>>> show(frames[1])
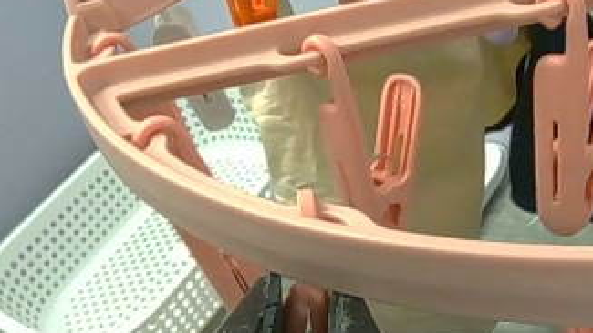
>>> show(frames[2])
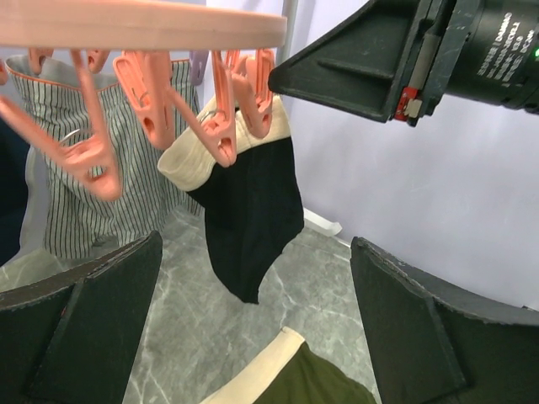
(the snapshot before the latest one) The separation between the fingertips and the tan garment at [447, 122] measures 0.091 metres.
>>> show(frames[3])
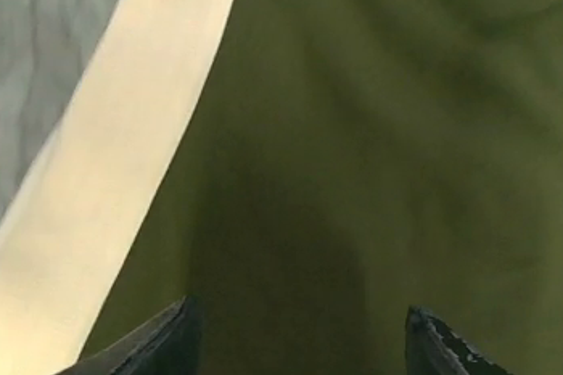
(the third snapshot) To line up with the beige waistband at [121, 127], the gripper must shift left.
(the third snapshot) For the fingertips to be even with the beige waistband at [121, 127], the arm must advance 0.072 metres.
